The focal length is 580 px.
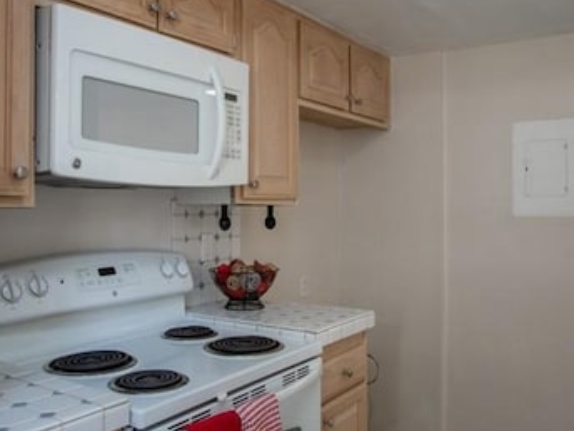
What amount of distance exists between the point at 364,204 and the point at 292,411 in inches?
67.8

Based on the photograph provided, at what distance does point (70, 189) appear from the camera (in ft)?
6.14

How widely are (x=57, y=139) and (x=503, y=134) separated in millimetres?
2235

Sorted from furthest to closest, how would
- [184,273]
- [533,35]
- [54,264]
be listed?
[533,35], [184,273], [54,264]

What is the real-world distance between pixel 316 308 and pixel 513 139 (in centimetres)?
136

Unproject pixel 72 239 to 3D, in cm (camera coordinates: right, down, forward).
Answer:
(-69, 8, 187)

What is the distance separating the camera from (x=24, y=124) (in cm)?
137

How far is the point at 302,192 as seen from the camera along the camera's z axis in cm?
302

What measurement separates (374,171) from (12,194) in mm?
2197

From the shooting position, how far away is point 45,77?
1.40 metres

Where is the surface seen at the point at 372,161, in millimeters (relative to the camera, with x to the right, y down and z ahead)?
(476, -302, 3235)

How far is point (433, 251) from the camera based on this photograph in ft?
10.1

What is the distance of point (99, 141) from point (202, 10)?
2.09 ft

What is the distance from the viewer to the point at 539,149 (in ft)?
9.23

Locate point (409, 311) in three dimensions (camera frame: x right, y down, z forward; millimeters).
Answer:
(659, 516, 3139)

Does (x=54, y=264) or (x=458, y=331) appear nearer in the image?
(x=54, y=264)

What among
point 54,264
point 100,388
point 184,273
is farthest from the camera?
point 184,273

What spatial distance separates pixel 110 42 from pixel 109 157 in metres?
0.30

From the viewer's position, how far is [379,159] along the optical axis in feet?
10.5

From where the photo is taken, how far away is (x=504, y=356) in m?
2.91

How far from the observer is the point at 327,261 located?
10.6 ft

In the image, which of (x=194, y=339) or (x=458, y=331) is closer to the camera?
(x=194, y=339)

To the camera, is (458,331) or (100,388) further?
(458,331)
